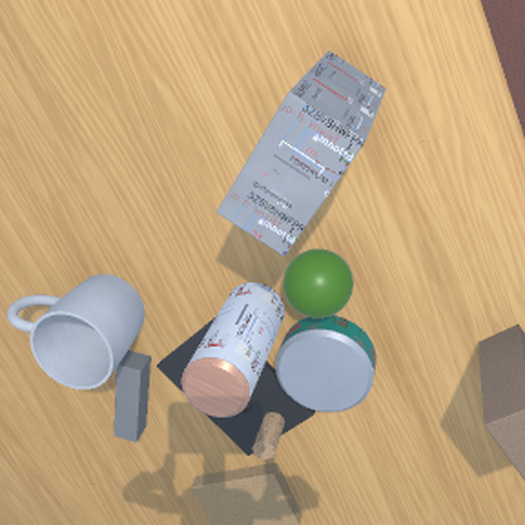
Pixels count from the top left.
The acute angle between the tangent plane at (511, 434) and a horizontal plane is 0 deg.
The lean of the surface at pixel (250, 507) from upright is 90 deg.
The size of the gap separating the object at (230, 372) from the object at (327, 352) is 0.9 centimetres.
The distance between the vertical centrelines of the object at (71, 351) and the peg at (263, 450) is 19.3 centimetres.
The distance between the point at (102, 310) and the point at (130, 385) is 10.6 centimetres.
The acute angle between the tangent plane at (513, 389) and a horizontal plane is 90 deg.
